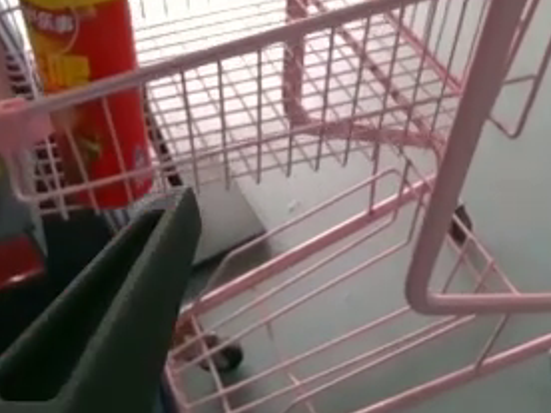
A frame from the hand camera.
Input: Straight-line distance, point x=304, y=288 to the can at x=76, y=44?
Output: About 825 millimetres apart.
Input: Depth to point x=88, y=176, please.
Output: 516 millimetres or so.
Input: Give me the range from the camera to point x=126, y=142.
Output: About 502 millimetres.
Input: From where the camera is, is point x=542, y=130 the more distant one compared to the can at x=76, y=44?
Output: Yes
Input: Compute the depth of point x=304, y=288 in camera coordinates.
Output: 1208 millimetres from the camera.
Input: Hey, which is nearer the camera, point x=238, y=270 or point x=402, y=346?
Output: Point x=402, y=346, by the look of it.
